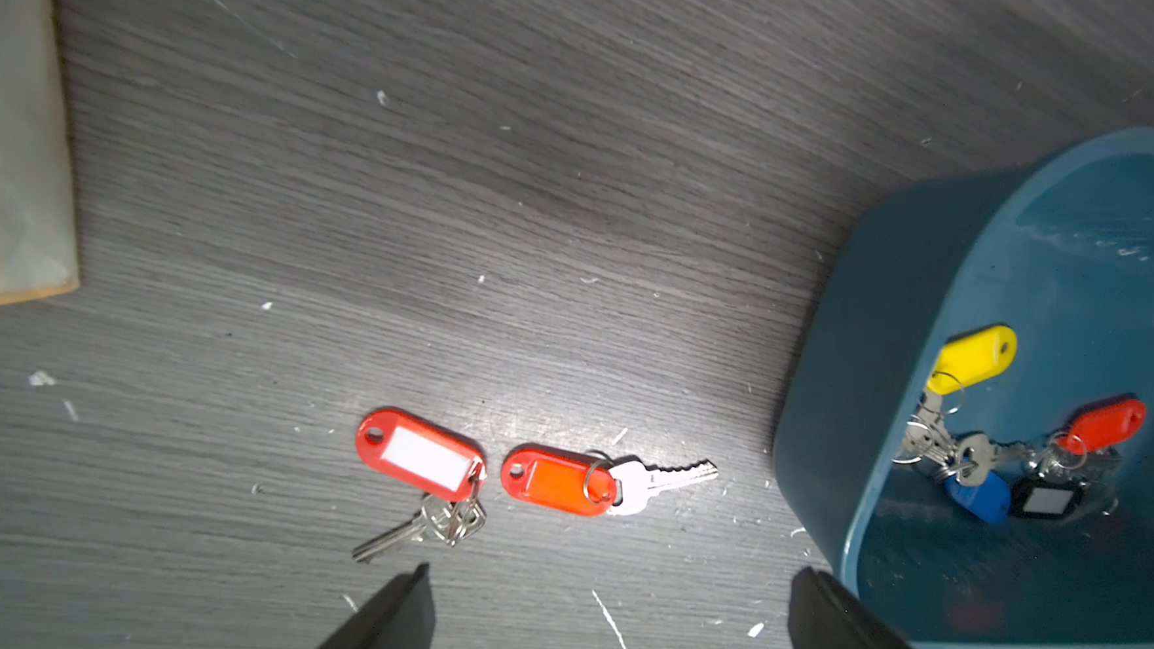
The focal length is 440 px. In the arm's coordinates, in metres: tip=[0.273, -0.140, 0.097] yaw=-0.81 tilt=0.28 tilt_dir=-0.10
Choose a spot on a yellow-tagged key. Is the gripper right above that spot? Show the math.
Yellow-tagged key: pixel (978, 356)
Where the gripper would land: (554, 427)
Offset right in the image ~ 0.186 m
Offset up in the image ~ 0.019 m
Image right, in the arm's axes = (cos(yaw), sin(yaw)) = (cos(-0.81), sin(-0.81)) = (0.689, -0.724)
Image up, in the arm's axes = (-sin(yaw), cos(yaw)) = (0.724, 0.689)
Move = offset right * image right + offset up * image up = 0.186 * (0.689, -0.724) + 0.019 * (0.724, 0.689) = (0.142, -0.122) m
Goal = tip + move = (0.273, -0.140) + (0.142, -0.122) = (0.415, -0.262) m
Length of the move = sqrt(0.142**2 + (-0.122)**2) = 0.187 m
Lined up (within 0.02 m)? 0.187 >= 0.02, so no
